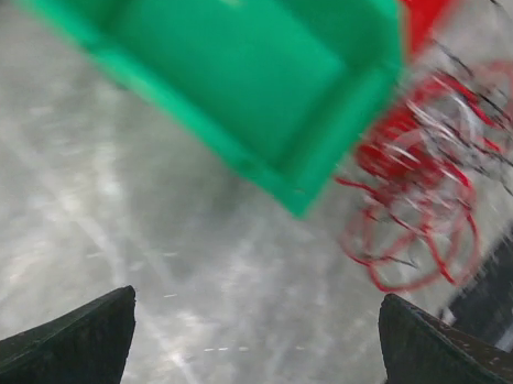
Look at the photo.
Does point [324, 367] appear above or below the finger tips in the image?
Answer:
below
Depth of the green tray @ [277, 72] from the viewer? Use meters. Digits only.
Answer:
0.289
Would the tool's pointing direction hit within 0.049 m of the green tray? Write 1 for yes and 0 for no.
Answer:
1
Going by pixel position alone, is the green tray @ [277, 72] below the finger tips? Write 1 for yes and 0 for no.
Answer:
0
